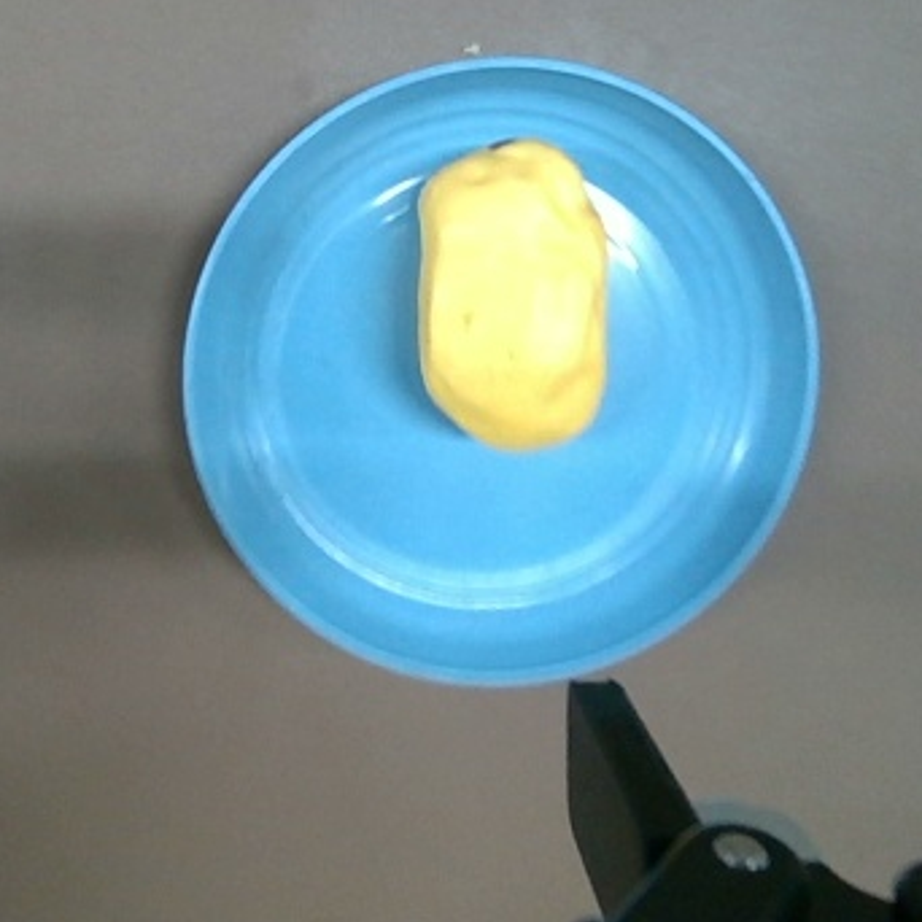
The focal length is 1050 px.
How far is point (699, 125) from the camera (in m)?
0.310
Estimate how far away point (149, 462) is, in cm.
34.8
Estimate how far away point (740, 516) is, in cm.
33.3
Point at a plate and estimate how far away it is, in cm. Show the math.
Position in the image: (435, 551)
Edge pixels: (184, 372), (818, 372)
Span in the image = 818 - 184 = 634 px
True span: about 19.7 cm
Depth = focal length * true span / span in the image = 1050 * 19.7 / 634 = 32.6 cm
